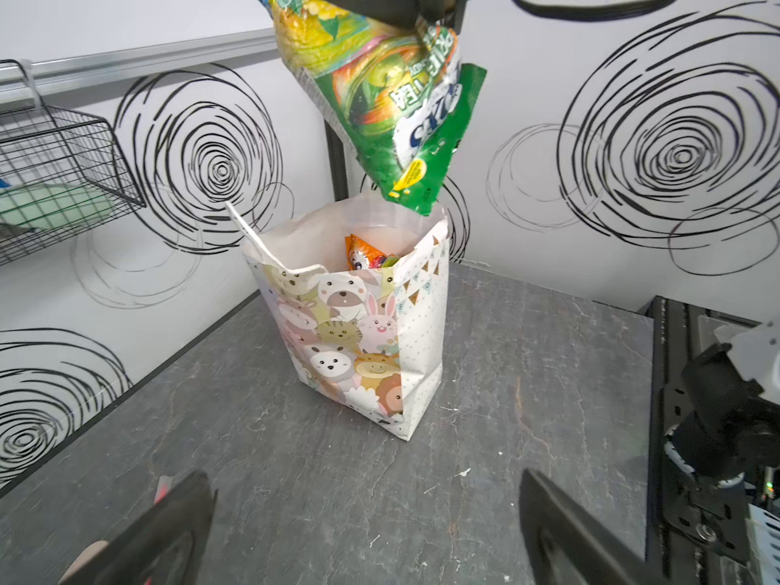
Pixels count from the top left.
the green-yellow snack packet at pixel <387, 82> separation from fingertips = 19.0 centimeters.
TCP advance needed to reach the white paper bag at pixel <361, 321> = 22.7 centimeters.
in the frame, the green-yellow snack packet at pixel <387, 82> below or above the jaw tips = Above.
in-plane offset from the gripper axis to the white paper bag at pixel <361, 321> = 0.5 centimeters left; 8.7 centimeters down.
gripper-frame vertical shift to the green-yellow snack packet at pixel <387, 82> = 10.6 centimeters up.
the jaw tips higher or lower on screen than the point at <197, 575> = Higher.
